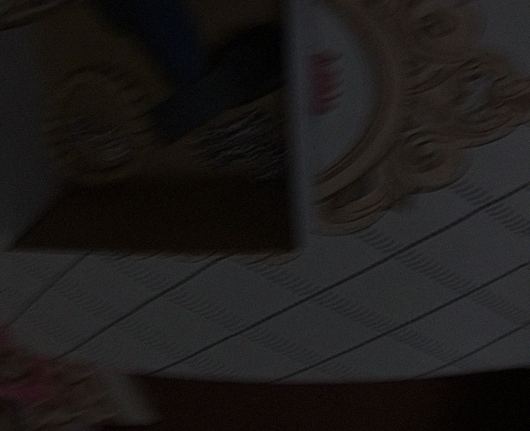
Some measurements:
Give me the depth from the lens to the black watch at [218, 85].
18.3 cm
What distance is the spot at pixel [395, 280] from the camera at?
27.6 cm
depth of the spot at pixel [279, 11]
20.8 cm
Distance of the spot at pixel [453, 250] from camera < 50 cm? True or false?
true
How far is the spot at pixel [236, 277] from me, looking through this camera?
29.5 cm
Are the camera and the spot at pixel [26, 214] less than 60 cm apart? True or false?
true
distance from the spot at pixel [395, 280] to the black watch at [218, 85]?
17.3 cm
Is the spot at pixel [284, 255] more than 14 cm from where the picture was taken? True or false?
true
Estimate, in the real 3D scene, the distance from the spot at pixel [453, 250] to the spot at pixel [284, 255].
10.9 cm
